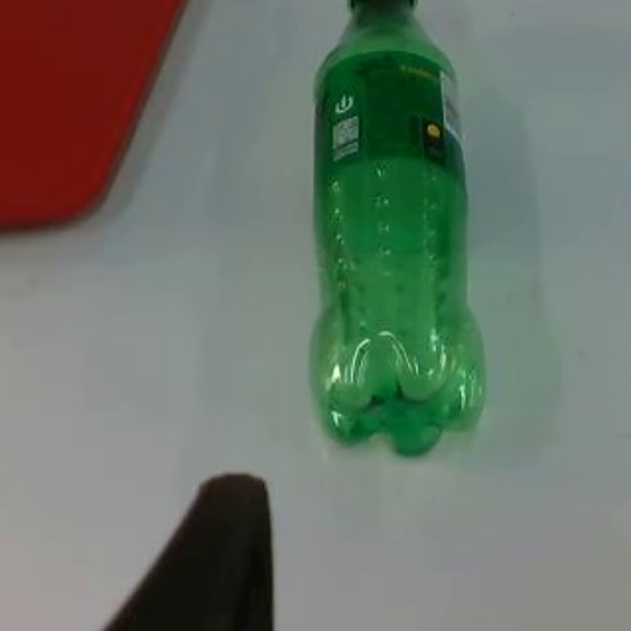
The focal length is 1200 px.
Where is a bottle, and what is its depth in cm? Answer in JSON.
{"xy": [397, 346], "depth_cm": 41.8}
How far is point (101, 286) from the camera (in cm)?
49.5
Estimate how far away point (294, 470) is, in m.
0.43
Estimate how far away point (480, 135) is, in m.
0.54
